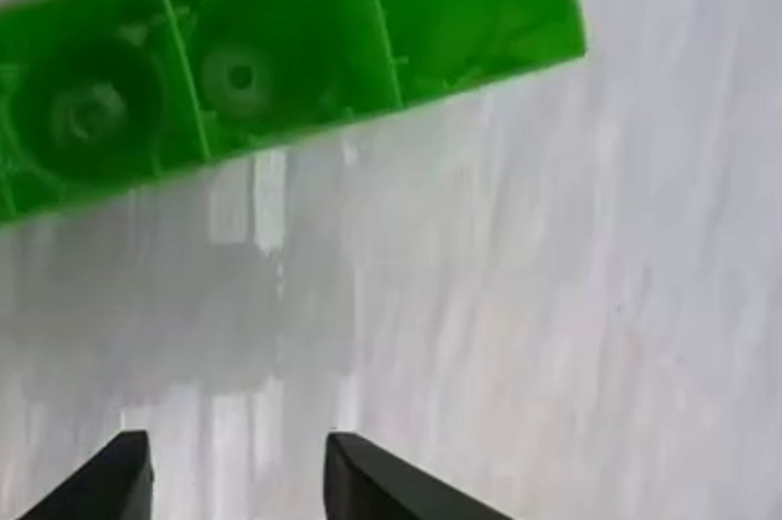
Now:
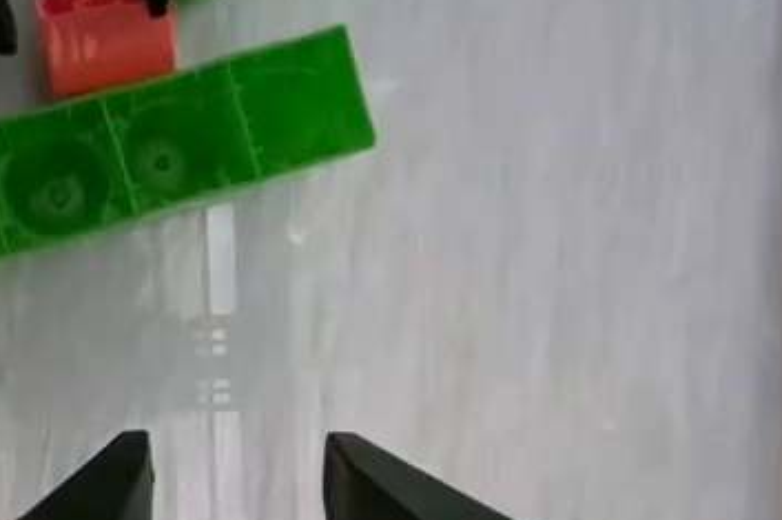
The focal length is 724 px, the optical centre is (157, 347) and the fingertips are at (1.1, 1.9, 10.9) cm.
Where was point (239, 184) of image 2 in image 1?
[363, 115]
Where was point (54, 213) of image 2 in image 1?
[83, 139]
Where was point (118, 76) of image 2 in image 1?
out of view
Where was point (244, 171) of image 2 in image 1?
[372, 95]
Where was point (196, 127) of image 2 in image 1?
[295, 22]
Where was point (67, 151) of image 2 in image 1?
[105, 52]
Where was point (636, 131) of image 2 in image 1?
out of view
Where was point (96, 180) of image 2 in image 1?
[145, 98]
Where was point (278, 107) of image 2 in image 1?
out of view
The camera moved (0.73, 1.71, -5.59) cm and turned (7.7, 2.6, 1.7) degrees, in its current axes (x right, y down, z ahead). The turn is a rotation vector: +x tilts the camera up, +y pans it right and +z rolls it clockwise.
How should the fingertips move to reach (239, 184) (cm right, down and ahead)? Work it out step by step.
Same point in image 1: (363, 115)
Lens distortion: small
Without the rotation = (363, 115) rotated by (-7.7, -2.6, -1.7) degrees = (316, 215)
Disparity in x = 316 - 239 = 77 px
Pixels from centre = 316 - 157 = 159 px
Depth = (focal length * move right - pixels from centre * move ahead) / disparity = (724 * 0.73 - 159 * (-5.59)) / 77 = (528.52 - (-888.81)) / 77 = 1417.33 / 77 = 18.4 cm
Right of the camera = (x - centre x) * depth / focal length = (239 - 157) * 18.4 / 724 = 2.1 cm
Down from the camera = (y - centre y) * depth / focal length = (184 - 347) * 18.4 / 724 = -4.1 cm
Offset = (right, down, depth) - fingertips = (2.1, -4.1, 18.4) - (1.1, 1.9, 10.9) = (1.0, -6.0, 7.5) cm
Between the fingers? no
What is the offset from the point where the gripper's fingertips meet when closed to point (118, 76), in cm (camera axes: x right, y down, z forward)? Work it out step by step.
Same point in image 1: out of view, so can't triangulate
Depth by eye ≈ 18.0 cm
Right of the camera = (x - centre x) * depth / focal length = (118 - 157) * 18.0 / 724 = -1.0 cm
Down from the camera = (y - centre y) * depth / focal length = (76 - 347) * 18.0 / 724 = -6.7 cm
Offset = (right, down, depth) - fingertips = (-1.0, -6.7, 18.0) - (1.1, 1.9, 10.9) = (-2.1, -8.6, 7.1) cm
Between the fingers? no
